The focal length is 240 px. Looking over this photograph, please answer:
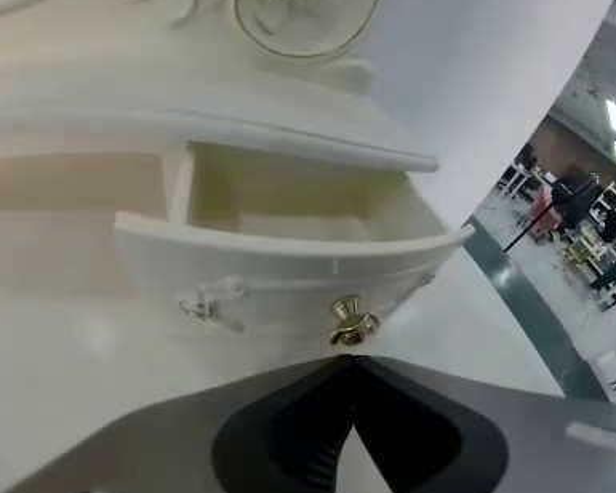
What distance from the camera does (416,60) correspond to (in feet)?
0.79

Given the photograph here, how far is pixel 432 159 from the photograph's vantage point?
0.15 metres

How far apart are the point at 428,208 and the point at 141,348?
0.18 metres

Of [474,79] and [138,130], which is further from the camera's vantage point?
[474,79]

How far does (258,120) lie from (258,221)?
0.256 ft

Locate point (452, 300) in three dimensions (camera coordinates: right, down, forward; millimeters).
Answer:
(130, 50, 193)

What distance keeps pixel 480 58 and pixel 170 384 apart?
0.49 m

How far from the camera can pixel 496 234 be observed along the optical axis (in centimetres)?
228.2

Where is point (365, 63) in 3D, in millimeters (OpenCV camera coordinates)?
(51, -180, 197)

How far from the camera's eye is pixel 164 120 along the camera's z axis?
91 millimetres

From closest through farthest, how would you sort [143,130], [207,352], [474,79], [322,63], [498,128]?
[143,130] → [207,352] → [322,63] → [474,79] → [498,128]

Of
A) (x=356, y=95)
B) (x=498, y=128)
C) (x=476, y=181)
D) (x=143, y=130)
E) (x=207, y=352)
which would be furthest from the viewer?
(x=476, y=181)

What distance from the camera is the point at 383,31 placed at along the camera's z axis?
0.21 metres

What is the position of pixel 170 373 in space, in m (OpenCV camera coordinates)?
(-0.069, 0.062, 0.106)

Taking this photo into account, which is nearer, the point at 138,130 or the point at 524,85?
the point at 138,130

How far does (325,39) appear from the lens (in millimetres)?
170

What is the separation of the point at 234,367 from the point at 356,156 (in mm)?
126

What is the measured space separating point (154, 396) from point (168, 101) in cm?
13.6

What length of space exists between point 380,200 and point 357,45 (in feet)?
0.49

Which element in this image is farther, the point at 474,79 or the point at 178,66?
the point at 474,79

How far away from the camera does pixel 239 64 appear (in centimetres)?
17.5

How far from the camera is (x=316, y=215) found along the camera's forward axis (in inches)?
7.33

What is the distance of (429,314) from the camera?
0.574 ft
